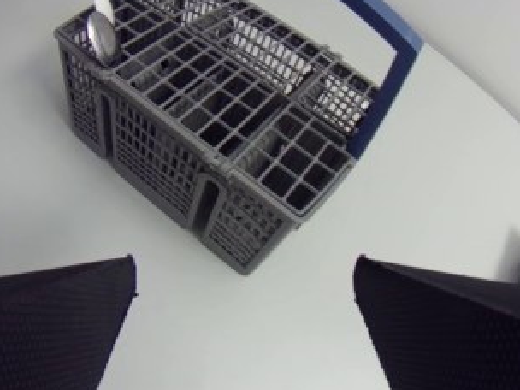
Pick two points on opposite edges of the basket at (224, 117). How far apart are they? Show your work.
Physical size ~ 18.2 cm
Opposite edges: (120, 174), (266, 10)
Size in pixels = sqrt((266 - 120)**2 + (174 - 10)**2) = 220 px
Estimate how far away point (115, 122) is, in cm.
27.0
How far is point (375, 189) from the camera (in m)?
0.395
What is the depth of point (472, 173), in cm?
45.5
